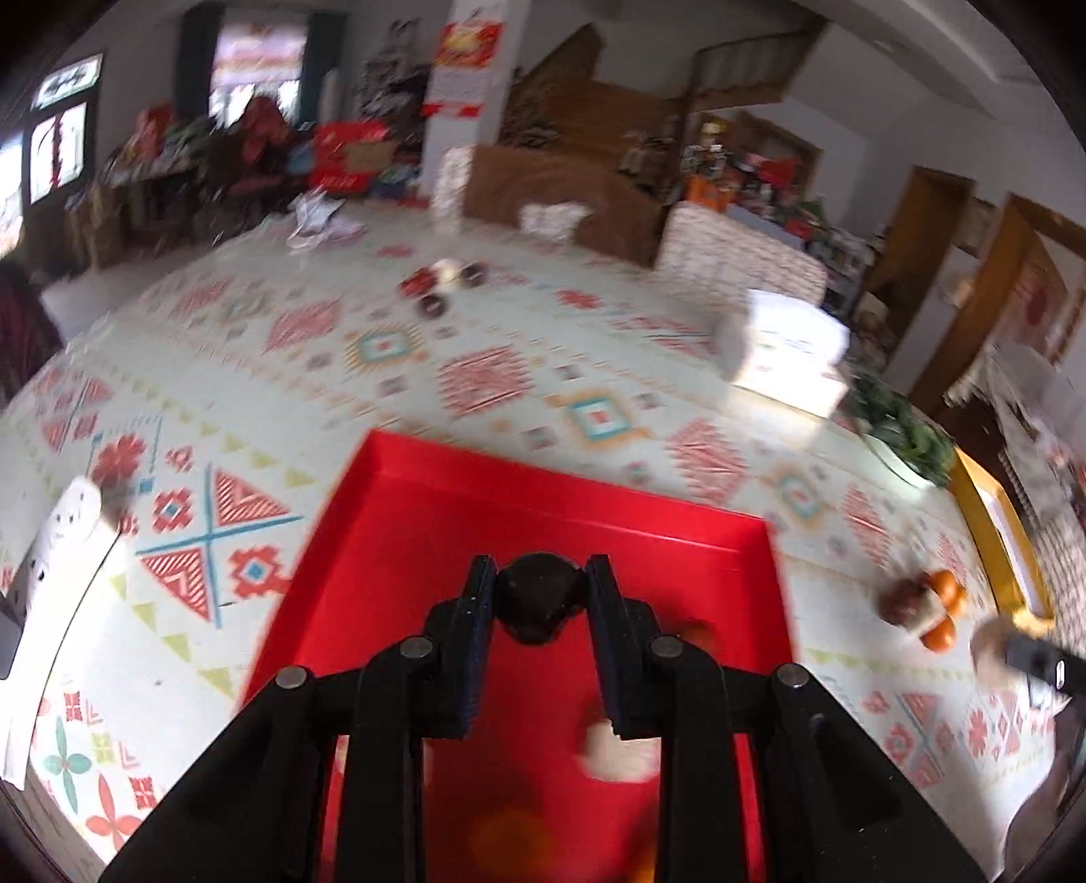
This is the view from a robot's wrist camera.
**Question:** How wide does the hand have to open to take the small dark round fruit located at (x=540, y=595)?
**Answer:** 2.8 centimeters

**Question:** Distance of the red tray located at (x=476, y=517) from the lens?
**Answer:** 22.5 centimeters

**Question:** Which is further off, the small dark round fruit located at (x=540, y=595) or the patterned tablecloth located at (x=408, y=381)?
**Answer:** the patterned tablecloth

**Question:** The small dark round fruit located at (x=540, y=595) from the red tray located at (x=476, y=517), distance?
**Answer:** 11.7 centimeters

